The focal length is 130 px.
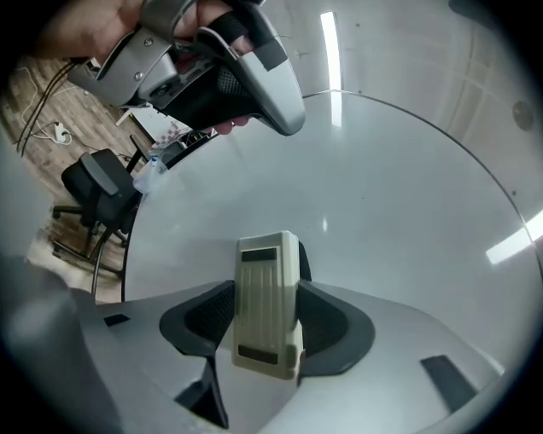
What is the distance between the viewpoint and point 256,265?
0.287ft

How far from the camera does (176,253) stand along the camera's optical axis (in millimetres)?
172

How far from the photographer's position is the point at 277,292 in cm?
7.6

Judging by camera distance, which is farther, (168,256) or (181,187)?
(181,187)

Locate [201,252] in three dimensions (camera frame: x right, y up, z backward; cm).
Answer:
(-9.4, -4.8, -15.8)

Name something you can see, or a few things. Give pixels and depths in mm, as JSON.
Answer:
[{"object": "cream eraser", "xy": [267, 300], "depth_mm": 77}]

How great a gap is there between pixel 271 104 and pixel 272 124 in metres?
0.021

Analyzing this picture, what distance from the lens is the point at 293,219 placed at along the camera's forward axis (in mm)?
146

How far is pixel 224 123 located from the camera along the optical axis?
10.1 cm

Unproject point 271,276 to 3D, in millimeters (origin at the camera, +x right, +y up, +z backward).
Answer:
(0, -39, -80)

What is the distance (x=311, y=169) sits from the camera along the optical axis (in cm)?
17.9

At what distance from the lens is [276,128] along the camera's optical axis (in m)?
0.100

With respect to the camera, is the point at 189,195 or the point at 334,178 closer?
the point at 334,178

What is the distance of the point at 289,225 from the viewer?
0.470 feet

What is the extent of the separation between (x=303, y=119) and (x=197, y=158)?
0.354m

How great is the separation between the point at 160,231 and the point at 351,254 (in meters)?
0.321

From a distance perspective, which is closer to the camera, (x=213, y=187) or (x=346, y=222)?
(x=346, y=222)

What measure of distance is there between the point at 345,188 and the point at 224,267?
17.5 centimetres
